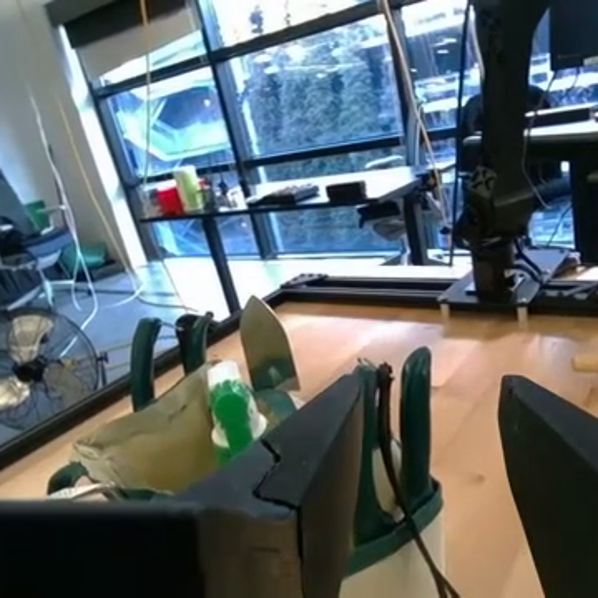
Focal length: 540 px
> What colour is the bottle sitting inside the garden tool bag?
Green and white
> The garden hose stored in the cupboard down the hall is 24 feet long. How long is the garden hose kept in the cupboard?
24 feet
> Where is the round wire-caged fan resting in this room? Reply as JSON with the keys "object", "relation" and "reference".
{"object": "fan", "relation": "on", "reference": "floor"}
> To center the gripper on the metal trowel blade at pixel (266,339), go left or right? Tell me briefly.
Left, that's it.
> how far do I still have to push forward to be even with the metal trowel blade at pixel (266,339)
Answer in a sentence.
That'd be 21.3 centimeters.
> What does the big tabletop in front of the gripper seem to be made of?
Wood
